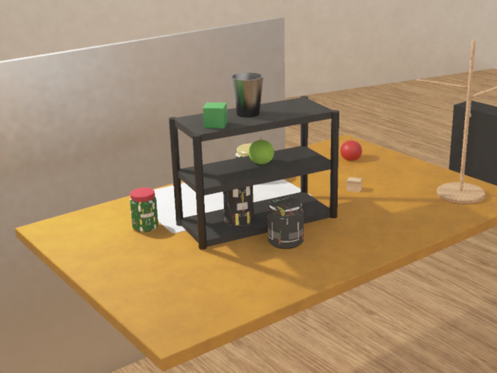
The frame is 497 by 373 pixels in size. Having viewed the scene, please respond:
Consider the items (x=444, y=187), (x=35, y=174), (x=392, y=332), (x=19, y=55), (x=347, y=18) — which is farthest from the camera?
(x=347, y=18)

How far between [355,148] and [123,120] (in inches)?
29.07

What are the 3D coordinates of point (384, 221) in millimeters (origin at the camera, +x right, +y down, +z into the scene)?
(342, 89, 1911)

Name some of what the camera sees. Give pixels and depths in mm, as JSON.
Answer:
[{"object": "jar", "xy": [144, 210], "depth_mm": 1863}, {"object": "block", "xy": [354, 184], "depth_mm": 2089}]

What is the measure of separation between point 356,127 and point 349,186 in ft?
10.404

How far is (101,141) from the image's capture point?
2395 mm

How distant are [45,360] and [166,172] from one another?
29.01 inches

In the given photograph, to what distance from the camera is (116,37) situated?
525.7 cm

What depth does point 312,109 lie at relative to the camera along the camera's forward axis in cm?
185.8

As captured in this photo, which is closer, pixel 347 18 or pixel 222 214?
pixel 222 214

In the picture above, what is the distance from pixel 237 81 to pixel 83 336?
121.5 centimetres

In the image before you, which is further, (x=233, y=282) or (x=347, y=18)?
(x=347, y=18)

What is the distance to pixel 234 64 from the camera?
8.595ft

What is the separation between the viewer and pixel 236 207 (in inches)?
72.34

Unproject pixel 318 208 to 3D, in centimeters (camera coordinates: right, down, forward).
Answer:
(18.0, 5.7, 195.1)

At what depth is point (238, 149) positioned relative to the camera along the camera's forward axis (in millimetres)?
2152

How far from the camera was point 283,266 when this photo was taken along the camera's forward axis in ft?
5.592

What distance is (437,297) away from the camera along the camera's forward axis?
3.098 meters
